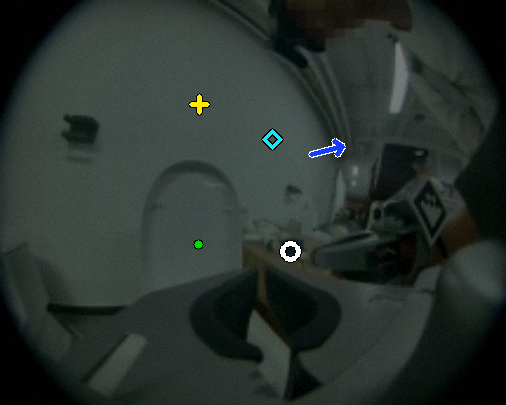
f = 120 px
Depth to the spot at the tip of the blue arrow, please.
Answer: 2457 mm
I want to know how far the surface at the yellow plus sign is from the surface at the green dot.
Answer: 737 mm
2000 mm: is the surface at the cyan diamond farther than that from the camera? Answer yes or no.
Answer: no
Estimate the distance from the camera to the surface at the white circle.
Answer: 532 mm
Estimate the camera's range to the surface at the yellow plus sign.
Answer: 532 mm
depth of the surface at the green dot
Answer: 404 mm
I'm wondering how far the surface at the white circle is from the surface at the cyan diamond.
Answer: 954 mm
